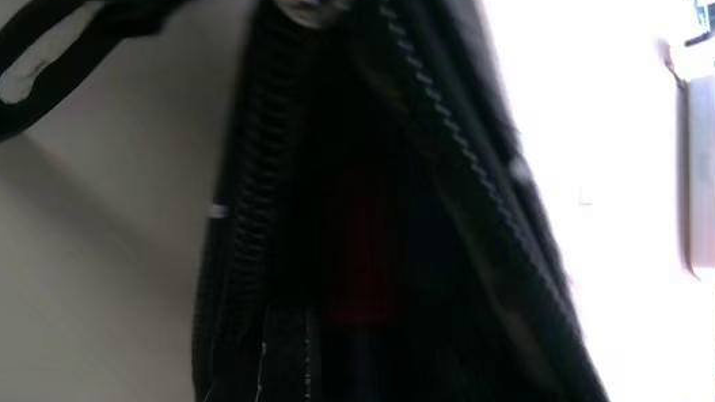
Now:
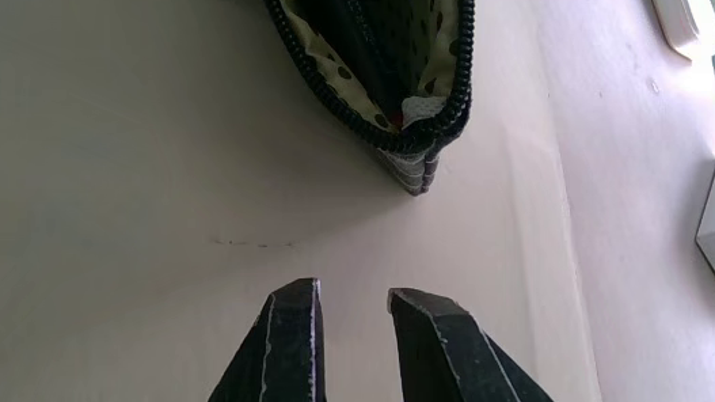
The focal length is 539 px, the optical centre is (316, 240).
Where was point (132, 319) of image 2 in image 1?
out of view
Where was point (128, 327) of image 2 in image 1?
out of view
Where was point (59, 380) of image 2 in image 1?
out of view
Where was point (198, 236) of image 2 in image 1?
out of view
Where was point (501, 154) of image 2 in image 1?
out of view
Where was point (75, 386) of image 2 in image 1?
out of view
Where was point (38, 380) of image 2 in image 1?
out of view
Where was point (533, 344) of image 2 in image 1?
out of view
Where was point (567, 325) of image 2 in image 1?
out of view
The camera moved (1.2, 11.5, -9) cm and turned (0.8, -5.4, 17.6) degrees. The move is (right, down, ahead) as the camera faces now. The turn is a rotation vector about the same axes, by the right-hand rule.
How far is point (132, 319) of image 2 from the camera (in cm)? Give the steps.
Match in image 1: out of view, so can't triangulate
Depth by eye: about 13.6 cm
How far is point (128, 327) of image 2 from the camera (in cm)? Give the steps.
Match in image 1: out of view, so can't triangulate
Depth by eye: about 13.5 cm
